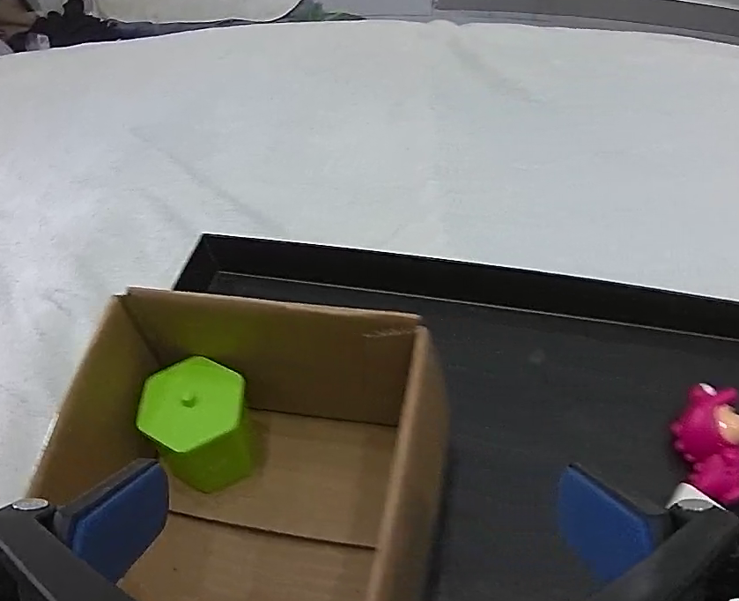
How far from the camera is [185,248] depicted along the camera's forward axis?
1.457 feet

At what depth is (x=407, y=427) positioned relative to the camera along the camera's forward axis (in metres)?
0.24

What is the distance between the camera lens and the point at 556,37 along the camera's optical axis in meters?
0.56

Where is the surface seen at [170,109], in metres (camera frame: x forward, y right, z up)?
(0.550, -0.176, 0.170)

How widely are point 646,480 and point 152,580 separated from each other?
0.836ft

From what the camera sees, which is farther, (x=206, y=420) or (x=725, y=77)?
(x=725, y=77)

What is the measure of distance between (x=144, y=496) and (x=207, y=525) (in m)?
0.21

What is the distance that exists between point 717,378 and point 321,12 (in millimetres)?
1396

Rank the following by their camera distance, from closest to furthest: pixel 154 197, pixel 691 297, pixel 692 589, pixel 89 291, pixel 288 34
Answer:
pixel 692 589 < pixel 691 297 < pixel 89 291 < pixel 154 197 < pixel 288 34

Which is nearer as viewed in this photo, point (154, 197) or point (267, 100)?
point (154, 197)

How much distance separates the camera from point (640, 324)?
367 mm

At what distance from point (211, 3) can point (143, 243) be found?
132.8cm

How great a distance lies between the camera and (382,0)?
151.9 cm

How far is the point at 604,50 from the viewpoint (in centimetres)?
54.7

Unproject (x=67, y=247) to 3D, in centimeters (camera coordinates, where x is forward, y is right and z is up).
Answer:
(45.7, -22.6, 4.1)

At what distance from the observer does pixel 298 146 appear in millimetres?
501

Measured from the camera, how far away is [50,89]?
607mm

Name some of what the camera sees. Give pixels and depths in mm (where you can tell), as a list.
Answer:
- black tray (607, 363): 356 mm
- open cardboard box (395, 433)
- green hexagonal block (195, 423): 290 mm
- white bedcover (166, 167): 500 mm
